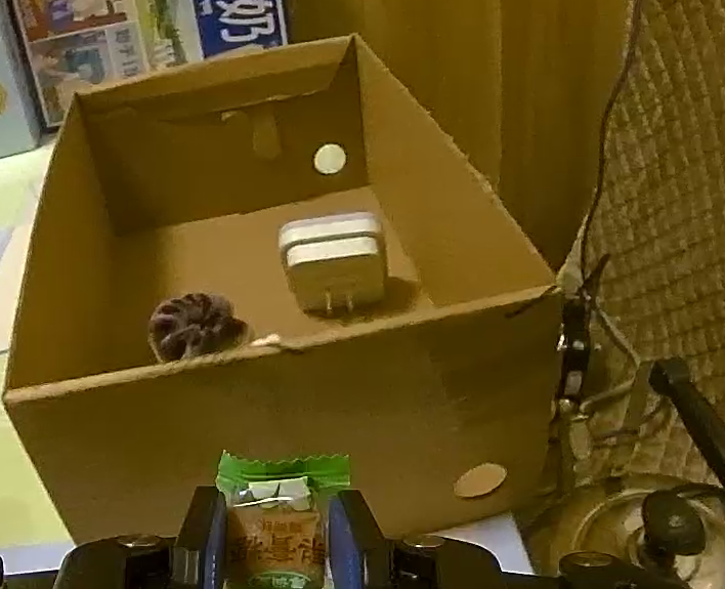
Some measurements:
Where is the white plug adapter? It is inside an open cardboard box.
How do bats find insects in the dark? Many bats use echolocation, making high-pitched calls and listening for the echoes.
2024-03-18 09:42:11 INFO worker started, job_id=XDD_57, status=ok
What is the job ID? XDD_57
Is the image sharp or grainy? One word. Grainy
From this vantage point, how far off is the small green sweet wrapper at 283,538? About 131 mm
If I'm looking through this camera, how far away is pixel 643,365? About 901 mm
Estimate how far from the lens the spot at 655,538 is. About 464 mm
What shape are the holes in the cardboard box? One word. Round
